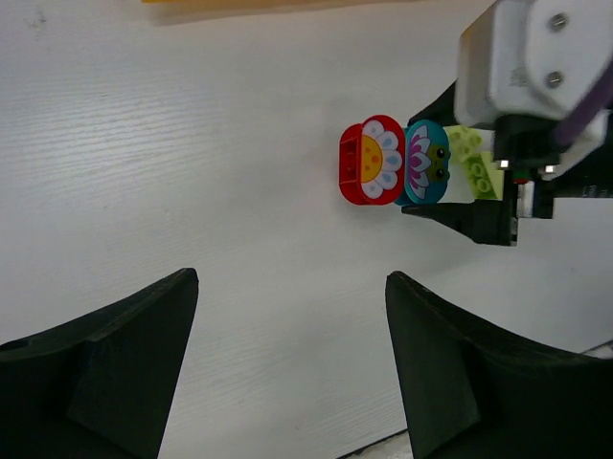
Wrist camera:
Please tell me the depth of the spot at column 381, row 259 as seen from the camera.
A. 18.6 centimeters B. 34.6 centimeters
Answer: B.
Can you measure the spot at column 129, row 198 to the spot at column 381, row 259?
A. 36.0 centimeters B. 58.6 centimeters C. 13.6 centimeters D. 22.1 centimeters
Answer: D.
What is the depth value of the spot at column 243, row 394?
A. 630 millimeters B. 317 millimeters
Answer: B.
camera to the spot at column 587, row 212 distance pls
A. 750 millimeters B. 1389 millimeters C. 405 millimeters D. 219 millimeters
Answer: C.
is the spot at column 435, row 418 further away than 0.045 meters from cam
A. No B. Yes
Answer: B.
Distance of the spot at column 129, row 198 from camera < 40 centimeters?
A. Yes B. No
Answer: A.
